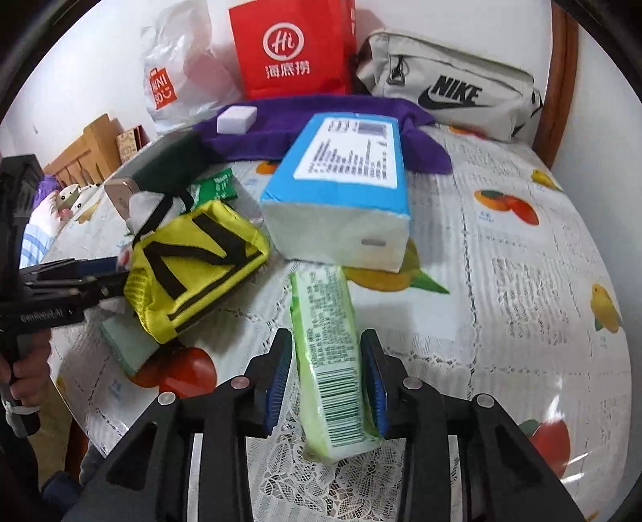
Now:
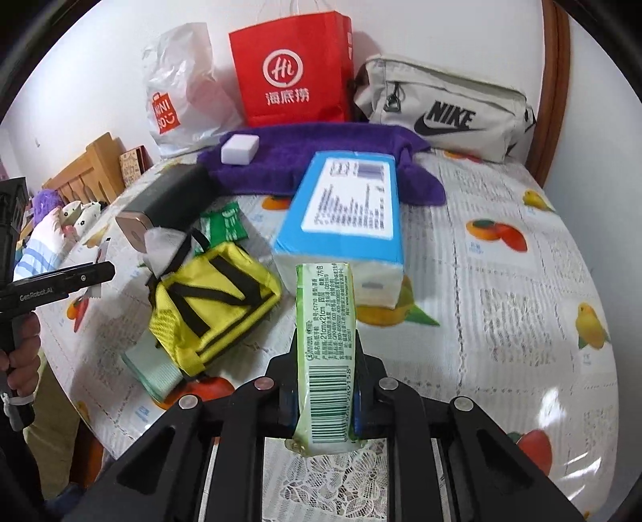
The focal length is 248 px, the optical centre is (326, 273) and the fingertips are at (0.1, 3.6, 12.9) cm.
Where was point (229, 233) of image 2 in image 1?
[218, 195]
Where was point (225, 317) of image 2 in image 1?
[204, 277]
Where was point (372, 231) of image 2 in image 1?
[374, 180]
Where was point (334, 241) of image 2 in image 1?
[330, 189]
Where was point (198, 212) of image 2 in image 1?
[189, 180]
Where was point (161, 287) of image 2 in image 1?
[138, 247]
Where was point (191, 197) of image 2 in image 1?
[183, 164]
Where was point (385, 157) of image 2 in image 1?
[388, 118]
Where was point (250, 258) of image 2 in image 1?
[235, 214]
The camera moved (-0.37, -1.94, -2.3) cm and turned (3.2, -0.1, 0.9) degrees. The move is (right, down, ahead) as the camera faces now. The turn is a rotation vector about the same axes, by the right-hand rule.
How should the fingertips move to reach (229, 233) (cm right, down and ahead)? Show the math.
Same point in image 1: (218, 195)
Lens distortion: too large to triangulate
Estimated depth ~ 23.9 cm
Right of the camera ~ -10.0 cm
Down from the camera ~ -4.1 cm
Offset = (right, down, depth) - fingertips = (-10.0, -4.1, 23.9) - (0.1, 3.6, 12.9) = (-10.1, -7.7, 11.0) cm
Is that point where the fingertips would close? no
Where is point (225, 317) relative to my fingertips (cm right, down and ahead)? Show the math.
Same point in image 1: (204, 277)
Lens distortion: too large to triangulate
Estimated depth ~ 16.2 cm
Right of the camera ~ -7.1 cm
Down from the camera ~ 3.1 cm
Offset = (right, down, depth) - fingertips = (-7.1, 3.1, 16.2) - (0.1, 3.6, 12.9) = (-7.2, -0.5, 3.3) cm
Is that point where the fingertips would close? no
